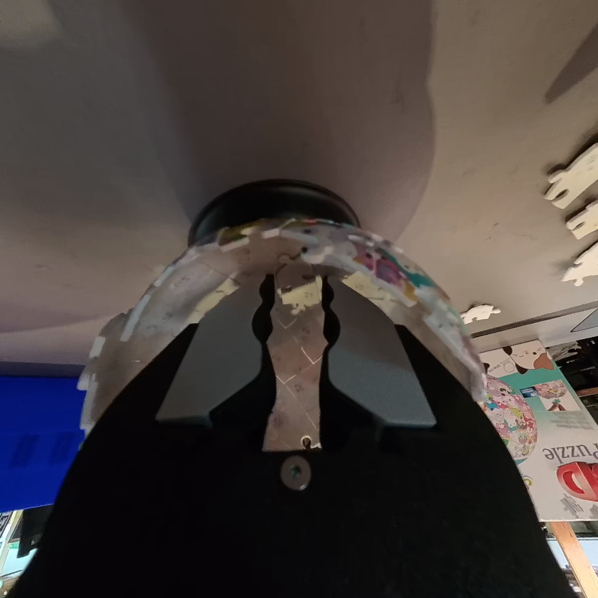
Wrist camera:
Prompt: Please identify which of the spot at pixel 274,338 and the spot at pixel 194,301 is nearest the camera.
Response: the spot at pixel 194,301

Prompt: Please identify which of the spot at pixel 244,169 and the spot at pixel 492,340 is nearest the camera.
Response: the spot at pixel 244,169

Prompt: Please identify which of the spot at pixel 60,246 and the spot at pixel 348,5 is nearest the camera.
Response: the spot at pixel 348,5

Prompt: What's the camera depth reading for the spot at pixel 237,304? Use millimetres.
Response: 102mm

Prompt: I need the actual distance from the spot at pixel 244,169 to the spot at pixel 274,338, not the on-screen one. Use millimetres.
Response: 95mm

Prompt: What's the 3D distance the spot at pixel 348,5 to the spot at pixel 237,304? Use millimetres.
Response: 94mm

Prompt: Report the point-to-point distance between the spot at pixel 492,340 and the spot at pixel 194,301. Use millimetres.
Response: 375mm

